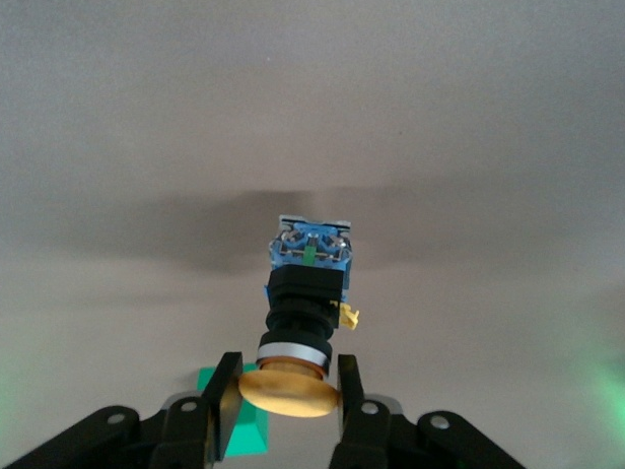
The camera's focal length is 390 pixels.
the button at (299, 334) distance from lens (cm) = 14.3
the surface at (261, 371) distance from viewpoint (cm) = 13.9
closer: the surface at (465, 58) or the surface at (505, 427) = surface at (465, 58)
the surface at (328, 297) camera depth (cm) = 15.5
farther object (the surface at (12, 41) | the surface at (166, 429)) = surface at (12, 41)
